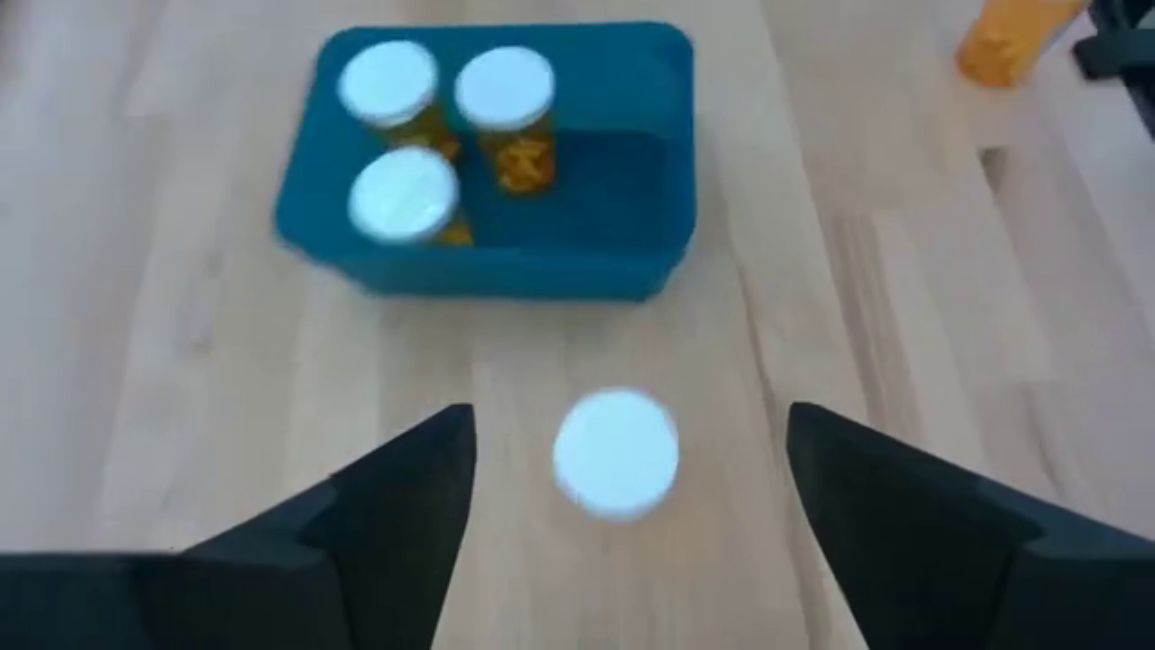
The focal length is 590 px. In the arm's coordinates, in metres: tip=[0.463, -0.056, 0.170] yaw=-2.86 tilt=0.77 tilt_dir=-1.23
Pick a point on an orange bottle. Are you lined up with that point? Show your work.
Orange bottle: pixel (1016, 27)
Going straight down, the gripper lands at: (631, 504)
Error right in the picture ≈ 0.208 m
Error up in the picture ≈ 0.237 m
Picture right, in the arm's axes = (cos(yaw), sin(yaw)) = (cos(-2.86), sin(-2.86)) = (-0.961, -0.278)
Picture up, in the arm's axes = (-sin(yaw), cos(yaw)) = (0.278, -0.961)
Move = error right × picture right + error up × picture up = 0.208 × (-0.961, -0.278) + 0.237 × (0.278, -0.961) = (-0.134, -0.286) m
New position = tip + move = (0.463, -0.056) + (-0.134, -0.286) = (0.329, -0.342) m
Distance to move = √((-0.134)² + (-0.286)²) = 0.316 m
Lined up (within 0.02 m)? 0.316 ≥ 0.02, so no
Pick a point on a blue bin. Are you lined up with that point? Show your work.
Blue bin: pixel (616, 235)
Going straight down, the gripper lands at: (631, 504)
Error right in the picture ≈ -0.002 m
Error up in the picture ≈ 0.146 m
Picture right, in the arm's axes = (cos(yaw), sin(yaw)) = (cos(-2.86), sin(-2.86)) = (-0.961, -0.278)
Picture up, in the arm's axes = (-sin(yaw), cos(yaw)) = (0.278, -0.961)
Move = error right × picture right + error up × picture up = -0.002 × (-0.961, -0.278) + 0.146 × (0.278, -0.961) = (0.043, -0.140) m
New position = tip + move = (0.463, -0.056) + (0.043, -0.140) = (0.506, -0.196) m
Distance to move = √(0.043² + (-0.140)²) = 0.146 m
Lined up (within 0.02 m)? 0.146 ≥ 0.02, so no
